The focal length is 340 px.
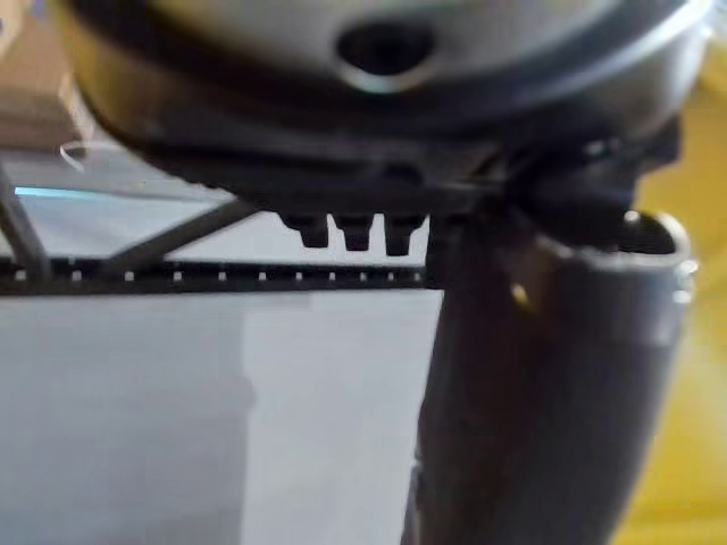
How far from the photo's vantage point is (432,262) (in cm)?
9.5

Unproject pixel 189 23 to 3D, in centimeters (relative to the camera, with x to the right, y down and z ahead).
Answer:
(-2.3, -3.2, 4.0)

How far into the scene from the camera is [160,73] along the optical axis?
0.046m

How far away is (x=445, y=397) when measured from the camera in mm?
63

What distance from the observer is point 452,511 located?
2.57 inches

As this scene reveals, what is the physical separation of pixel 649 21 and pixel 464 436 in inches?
2.45

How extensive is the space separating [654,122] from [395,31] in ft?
0.112

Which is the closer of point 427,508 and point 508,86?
point 508,86

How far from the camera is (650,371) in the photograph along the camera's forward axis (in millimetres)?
48

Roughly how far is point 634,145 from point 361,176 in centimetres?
3.7

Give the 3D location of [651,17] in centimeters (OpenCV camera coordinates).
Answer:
(3.0, -3.0, 3.6)

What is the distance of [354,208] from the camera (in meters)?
0.067

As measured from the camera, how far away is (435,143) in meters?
0.047

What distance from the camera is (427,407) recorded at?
70mm

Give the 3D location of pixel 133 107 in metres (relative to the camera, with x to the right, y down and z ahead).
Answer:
(-0.036, -0.027, 0.050)

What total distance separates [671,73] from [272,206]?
0.206 ft

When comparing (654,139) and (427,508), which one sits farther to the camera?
(427,508)

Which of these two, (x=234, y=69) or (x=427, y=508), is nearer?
(x=234, y=69)

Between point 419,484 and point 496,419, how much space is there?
3.2 cm

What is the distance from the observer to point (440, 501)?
68 mm
